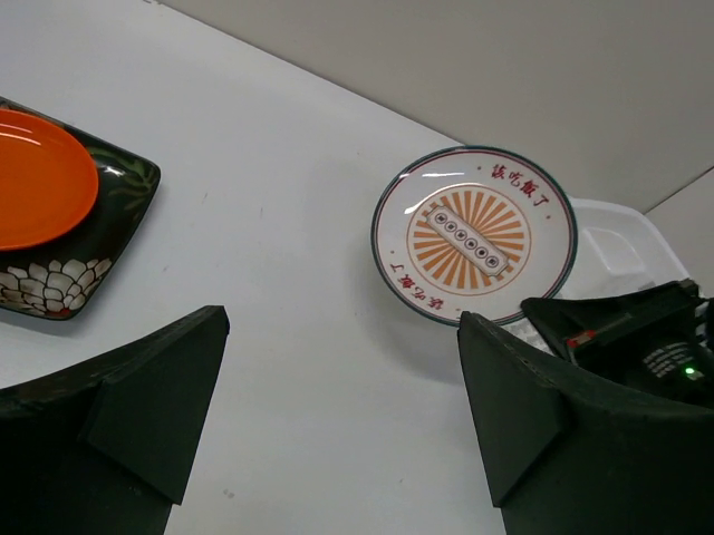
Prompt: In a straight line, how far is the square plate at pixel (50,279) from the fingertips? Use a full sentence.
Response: The square plate at pixel (50,279) is located 32.5 centimetres from the end effector's fingertips.

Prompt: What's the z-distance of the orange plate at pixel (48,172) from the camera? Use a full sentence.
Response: In this image, the depth of the orange plate at pixel (48,172) is roughly 39.6 centimetres.

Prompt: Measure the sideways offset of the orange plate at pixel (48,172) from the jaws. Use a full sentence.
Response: I need to move sideways to line up with the orange plate at pixel (48,172), and the move is 27.8 centimetres to the left.

